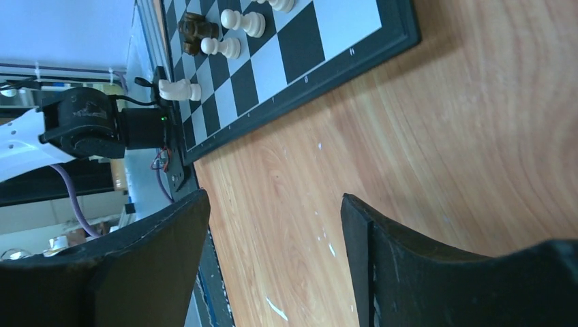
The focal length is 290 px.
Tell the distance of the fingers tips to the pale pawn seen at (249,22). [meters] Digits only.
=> 0.120
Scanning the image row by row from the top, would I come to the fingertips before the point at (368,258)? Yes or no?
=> yes
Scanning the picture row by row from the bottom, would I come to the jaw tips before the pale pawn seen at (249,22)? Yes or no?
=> yes
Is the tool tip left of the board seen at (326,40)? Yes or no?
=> yes
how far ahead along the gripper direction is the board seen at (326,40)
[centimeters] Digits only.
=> 6.7
